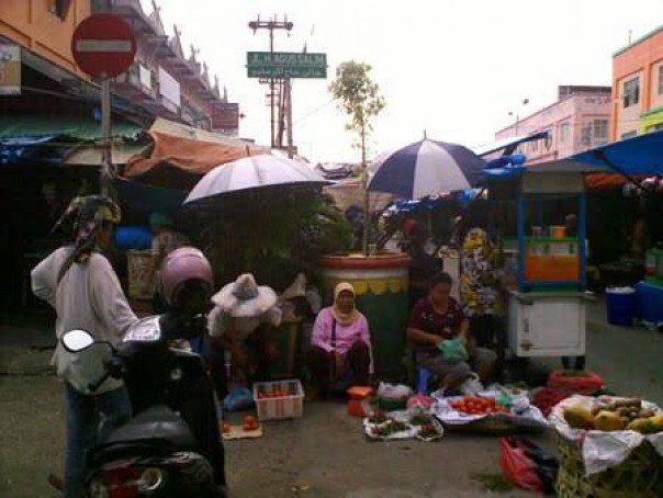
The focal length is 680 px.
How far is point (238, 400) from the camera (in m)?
5.910
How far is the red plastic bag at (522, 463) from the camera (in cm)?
432.8
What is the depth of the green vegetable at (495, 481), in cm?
435.2
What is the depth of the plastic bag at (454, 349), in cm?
592.6
